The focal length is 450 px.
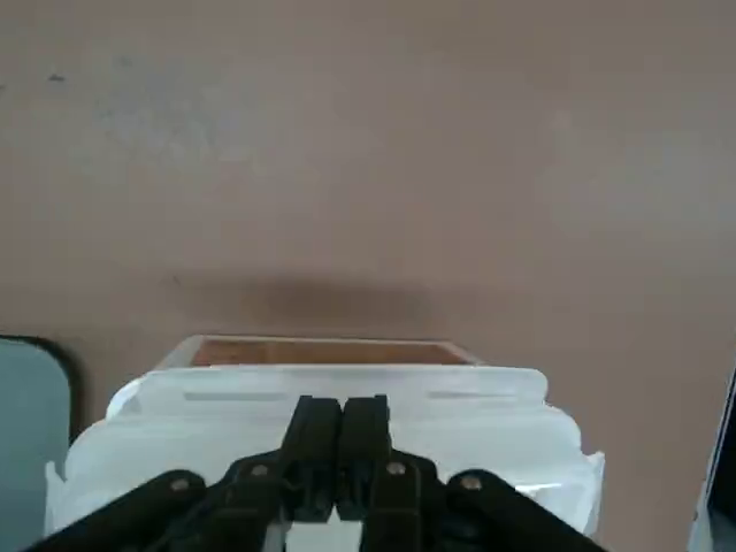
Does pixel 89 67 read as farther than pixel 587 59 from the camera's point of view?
No

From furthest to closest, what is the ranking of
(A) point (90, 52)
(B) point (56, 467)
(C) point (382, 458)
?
(B) point (56, 467)
(A) point (90, 52)
(C) point (382, 458)

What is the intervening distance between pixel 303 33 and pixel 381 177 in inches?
4.11

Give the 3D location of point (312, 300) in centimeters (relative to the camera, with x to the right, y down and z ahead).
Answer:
(-4.1, 1.4, 31.1)

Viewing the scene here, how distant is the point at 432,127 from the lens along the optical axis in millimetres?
310

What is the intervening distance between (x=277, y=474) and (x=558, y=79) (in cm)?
33.3

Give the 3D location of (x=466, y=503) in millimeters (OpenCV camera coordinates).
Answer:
(20, 47, 94)

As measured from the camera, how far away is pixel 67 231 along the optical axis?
0.903 ft

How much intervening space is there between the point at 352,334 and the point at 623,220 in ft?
0.765

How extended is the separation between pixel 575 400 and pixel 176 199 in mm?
341

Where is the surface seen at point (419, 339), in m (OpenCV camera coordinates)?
(0.035, 0.044, 0.331)

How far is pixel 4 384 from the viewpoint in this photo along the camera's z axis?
10.80 inches

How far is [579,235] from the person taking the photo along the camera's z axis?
0.345 meters

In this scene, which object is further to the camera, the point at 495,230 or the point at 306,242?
the point at 495,230

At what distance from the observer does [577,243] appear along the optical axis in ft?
1.134

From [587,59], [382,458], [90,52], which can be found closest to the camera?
[382,458]

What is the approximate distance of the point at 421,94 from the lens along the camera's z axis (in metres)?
0.306

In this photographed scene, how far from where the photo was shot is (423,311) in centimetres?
32.8

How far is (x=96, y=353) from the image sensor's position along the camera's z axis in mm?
288

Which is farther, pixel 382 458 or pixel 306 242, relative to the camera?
pixel 306 242

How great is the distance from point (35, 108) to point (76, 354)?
0.501ft

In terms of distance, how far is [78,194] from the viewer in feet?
0.898

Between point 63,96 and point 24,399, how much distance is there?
190mm
